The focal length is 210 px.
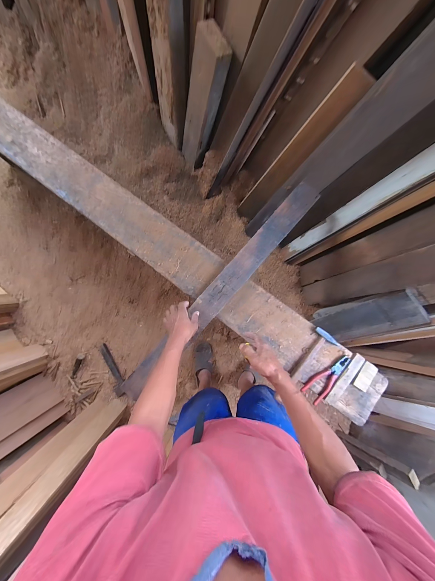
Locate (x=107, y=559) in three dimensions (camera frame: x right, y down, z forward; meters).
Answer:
(-0.097, 0.235, 0.186)

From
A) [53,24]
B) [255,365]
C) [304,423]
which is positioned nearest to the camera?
[304,423]

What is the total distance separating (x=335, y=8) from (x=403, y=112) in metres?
0.308

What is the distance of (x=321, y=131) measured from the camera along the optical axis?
0.756 metres

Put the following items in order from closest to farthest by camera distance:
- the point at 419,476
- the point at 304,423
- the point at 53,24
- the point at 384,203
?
1. the point at 304,423
2. the point at 384,203
3. the point at 419,476
4. the point at 53,24

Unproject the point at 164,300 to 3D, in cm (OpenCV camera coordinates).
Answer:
(-35.2, 6.8, 141.1)

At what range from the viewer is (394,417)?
101.6 cm

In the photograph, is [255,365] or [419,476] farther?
[419,476]

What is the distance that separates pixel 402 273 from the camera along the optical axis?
2.397 feet

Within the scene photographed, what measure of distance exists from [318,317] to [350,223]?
1.972 ft

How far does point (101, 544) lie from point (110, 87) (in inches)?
67.14

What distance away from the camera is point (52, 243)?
1.568 meters

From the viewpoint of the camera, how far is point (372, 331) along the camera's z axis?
960 millimetres

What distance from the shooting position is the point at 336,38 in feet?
1.859

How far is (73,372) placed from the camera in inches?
53.48

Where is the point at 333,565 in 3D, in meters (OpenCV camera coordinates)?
(0.103, 0.244, 0.188)

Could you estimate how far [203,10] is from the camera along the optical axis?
728mm

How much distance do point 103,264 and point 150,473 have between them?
141.0cm

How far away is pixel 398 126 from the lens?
53.1 cm

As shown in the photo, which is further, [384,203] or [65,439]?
[65,439]

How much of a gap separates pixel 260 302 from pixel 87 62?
1.576 meters

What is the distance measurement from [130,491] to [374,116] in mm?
915

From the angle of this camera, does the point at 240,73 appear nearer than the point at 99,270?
Yes
